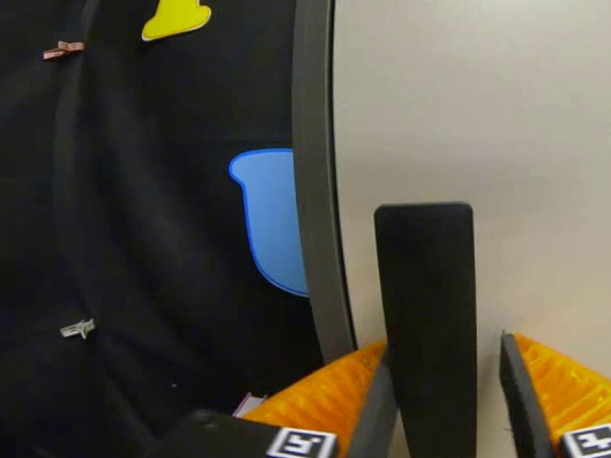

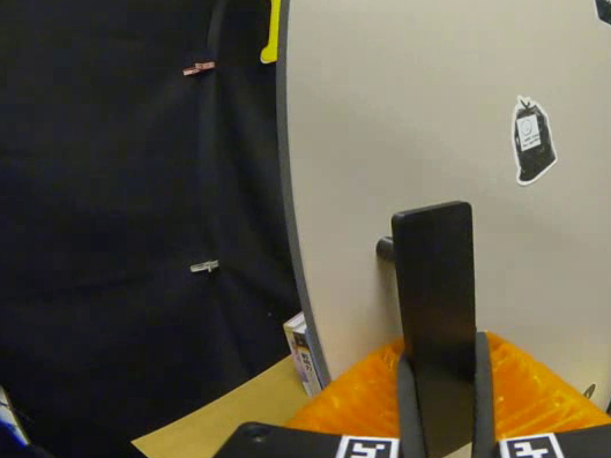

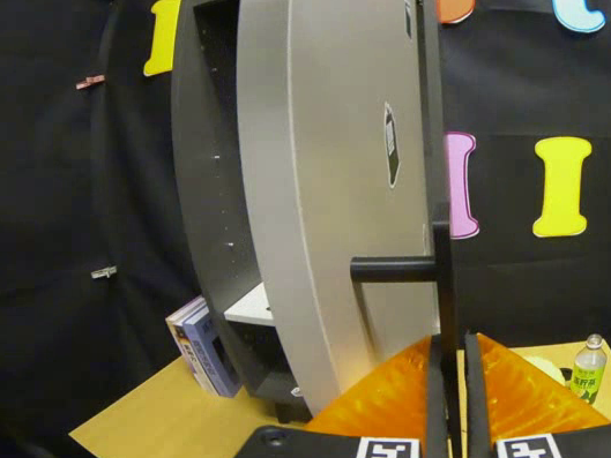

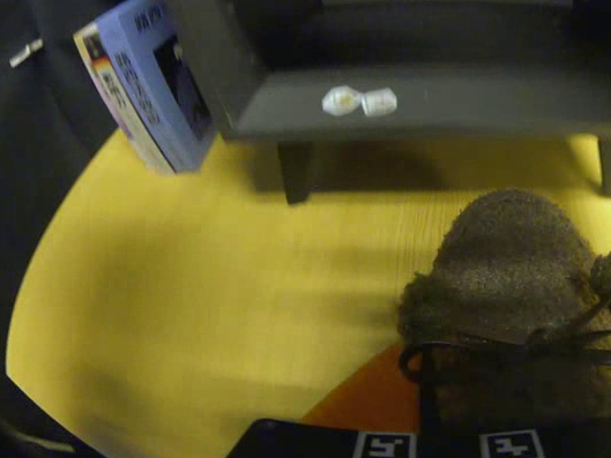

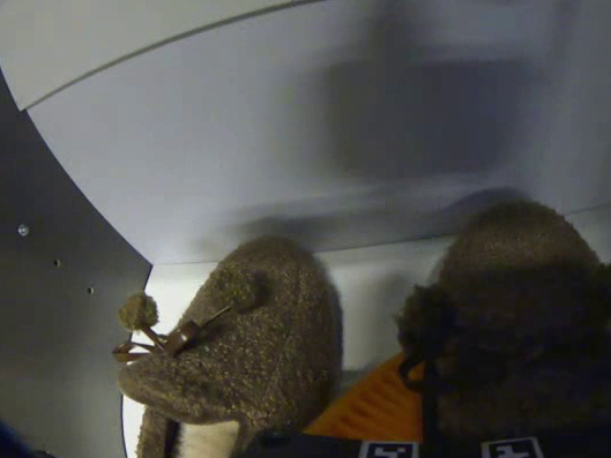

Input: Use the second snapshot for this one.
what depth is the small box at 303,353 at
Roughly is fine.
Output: The small box at 303,353 sits about 0.72 meters away.
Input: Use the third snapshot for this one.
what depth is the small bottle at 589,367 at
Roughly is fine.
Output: Roughly 0.48 meters from the viewpoint.
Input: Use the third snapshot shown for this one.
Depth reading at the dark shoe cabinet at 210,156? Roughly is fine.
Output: About 0.60 meters from the camera.
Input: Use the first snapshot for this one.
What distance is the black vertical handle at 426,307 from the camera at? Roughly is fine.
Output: Roughly 0.11 meters from the viewpoint.
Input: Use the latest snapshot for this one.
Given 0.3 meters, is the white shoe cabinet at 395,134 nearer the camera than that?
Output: yes
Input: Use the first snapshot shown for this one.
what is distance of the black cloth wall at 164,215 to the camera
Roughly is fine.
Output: Depth: 0.72 meters.
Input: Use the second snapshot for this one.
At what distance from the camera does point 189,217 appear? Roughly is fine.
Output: 1.14 meters, roughly.
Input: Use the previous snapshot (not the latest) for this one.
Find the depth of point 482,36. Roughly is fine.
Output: Around 0.30 meters.
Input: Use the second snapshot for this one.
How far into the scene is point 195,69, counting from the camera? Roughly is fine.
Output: Close to 1.11 meters.
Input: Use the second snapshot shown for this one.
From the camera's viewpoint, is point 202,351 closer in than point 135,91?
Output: no
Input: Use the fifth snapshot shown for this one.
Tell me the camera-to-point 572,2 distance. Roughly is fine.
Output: The depth is 0.08 meters.
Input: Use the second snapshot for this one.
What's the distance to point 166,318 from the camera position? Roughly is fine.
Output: 1.09 meters from the camera.
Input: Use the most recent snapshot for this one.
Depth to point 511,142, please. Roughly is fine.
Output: Around 0.14 meters.
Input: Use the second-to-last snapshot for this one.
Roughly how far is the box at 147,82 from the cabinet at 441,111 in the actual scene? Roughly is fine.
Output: roughly 0.32 meters
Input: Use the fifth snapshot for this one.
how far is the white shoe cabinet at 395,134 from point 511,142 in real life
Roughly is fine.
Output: Somewhere around 0.05 meters.
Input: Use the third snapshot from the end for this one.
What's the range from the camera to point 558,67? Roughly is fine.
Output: About 0.71 meters from the camera.
